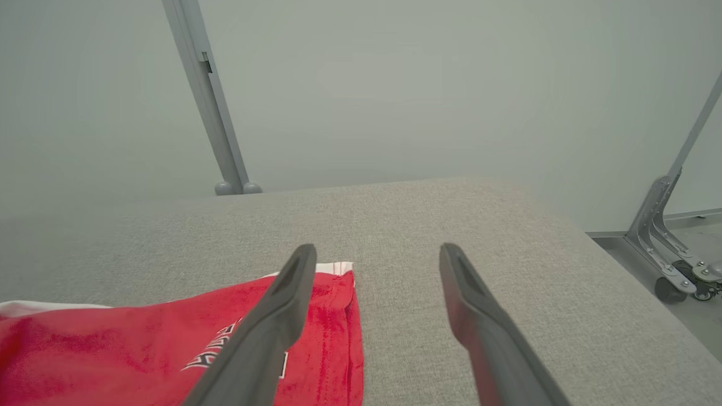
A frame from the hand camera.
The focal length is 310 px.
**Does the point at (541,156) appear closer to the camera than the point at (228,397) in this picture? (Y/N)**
N

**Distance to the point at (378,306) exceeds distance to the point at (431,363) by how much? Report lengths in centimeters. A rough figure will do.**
4

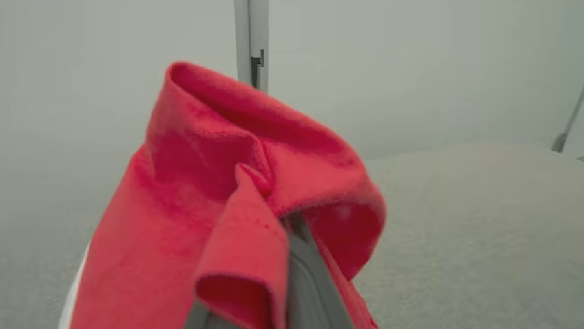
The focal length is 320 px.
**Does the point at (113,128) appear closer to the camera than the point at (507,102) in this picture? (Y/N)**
Y

